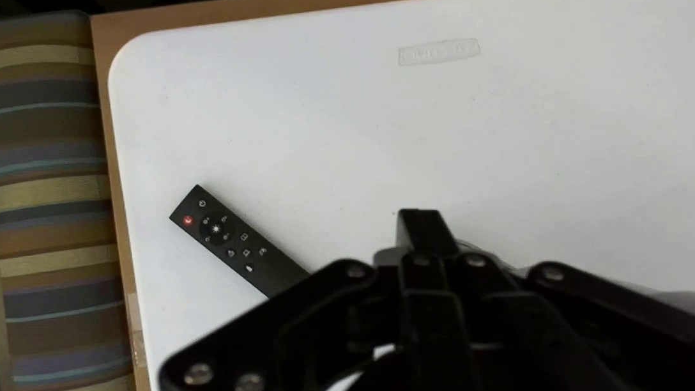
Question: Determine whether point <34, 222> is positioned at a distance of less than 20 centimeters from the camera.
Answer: no

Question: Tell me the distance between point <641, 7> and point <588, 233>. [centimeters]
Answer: about 22.1 centimeters

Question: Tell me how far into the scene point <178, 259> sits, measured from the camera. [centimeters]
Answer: about 41.5 centimeters

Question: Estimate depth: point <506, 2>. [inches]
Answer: about 17.2 inches

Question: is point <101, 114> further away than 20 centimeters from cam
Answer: yes

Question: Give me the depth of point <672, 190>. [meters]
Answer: about 0.454 meters

